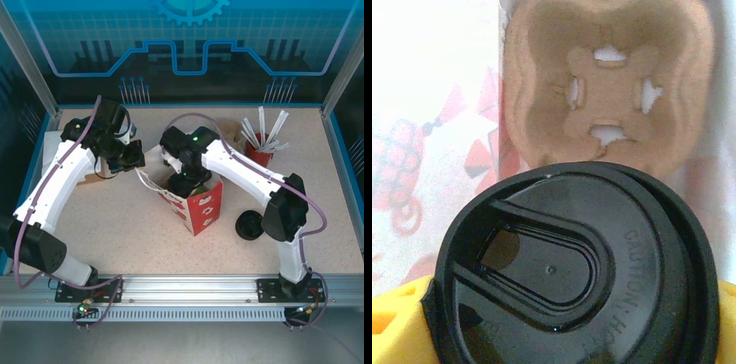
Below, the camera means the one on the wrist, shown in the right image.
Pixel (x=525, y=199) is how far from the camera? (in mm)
Close to 99 millimeters.

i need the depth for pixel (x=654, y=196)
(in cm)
It's 9.2 centimeters away.

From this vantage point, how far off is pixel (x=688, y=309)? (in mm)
Close to 74 millimeters.

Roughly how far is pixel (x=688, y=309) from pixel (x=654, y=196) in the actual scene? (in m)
Best guess: 0.034 meters.

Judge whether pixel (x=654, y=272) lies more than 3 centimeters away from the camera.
yes

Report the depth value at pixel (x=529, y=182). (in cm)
10.1 centimeters, roughly.

